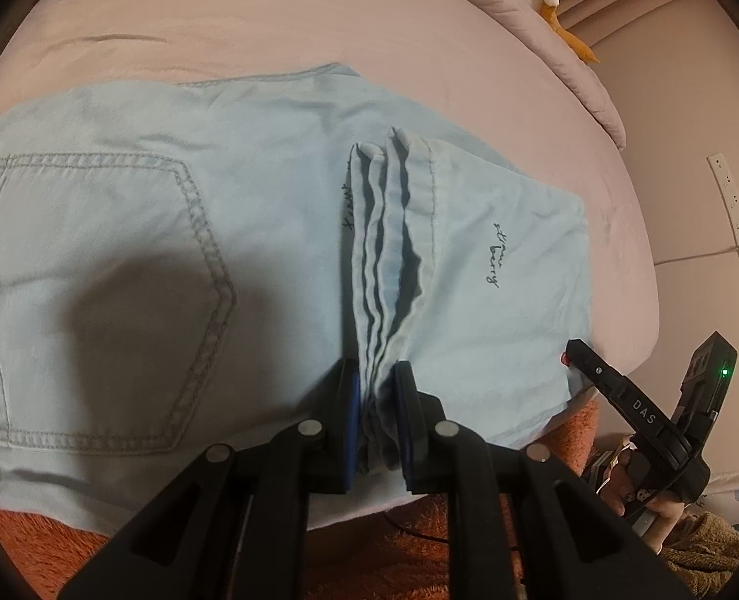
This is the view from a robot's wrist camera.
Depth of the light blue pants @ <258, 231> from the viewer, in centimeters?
9.8

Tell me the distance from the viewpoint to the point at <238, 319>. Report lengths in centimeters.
9.1

